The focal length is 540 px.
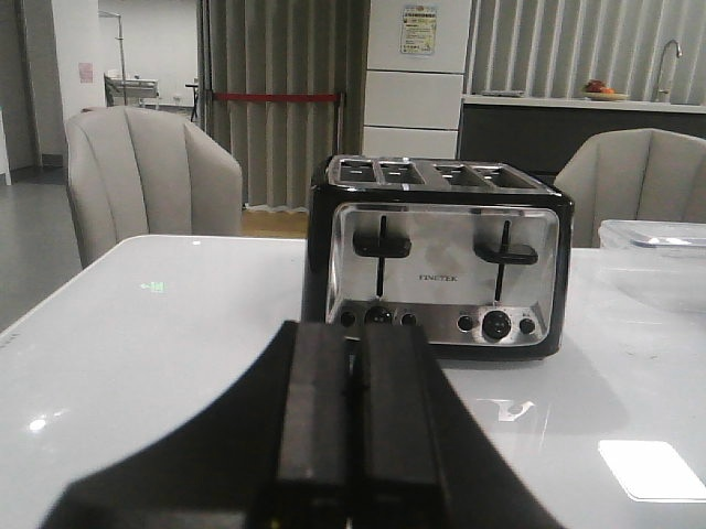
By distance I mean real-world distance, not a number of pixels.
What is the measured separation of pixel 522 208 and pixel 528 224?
0.02 meters

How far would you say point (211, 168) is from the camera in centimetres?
160.7

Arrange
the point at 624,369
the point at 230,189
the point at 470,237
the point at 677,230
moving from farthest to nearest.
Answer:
the point at 230,189
the point at 677,230
the point at 624,369
the point at 470,237

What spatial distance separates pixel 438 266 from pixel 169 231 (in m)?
1.25

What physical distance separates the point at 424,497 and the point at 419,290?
1.501 ft

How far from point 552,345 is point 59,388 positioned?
45.6cm

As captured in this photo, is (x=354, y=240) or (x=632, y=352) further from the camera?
(x=632, y=352)

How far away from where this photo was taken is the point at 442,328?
0.52 metres

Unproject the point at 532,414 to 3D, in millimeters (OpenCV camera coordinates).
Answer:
(153, 150, 468)

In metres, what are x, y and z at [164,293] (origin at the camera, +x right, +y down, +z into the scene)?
(-0.239, 0.068, 0.687)

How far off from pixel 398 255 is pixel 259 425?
16.34 inches

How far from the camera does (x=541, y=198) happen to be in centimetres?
50.1

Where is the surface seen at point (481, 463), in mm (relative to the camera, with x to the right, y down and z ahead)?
(18, 31, 75)

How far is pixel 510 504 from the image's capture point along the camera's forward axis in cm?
6.7

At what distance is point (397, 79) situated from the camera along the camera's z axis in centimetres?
333.0

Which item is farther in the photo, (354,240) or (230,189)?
(230,189)

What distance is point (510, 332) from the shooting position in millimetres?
525

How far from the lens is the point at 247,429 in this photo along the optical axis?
0.255ft

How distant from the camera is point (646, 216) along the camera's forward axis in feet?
5.45

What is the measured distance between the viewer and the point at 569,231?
0.51 metres

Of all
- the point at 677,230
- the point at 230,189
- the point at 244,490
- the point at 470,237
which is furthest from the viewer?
the point at 230,189

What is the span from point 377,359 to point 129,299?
0.63 metres

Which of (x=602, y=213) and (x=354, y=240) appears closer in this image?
(x=354, y=240)
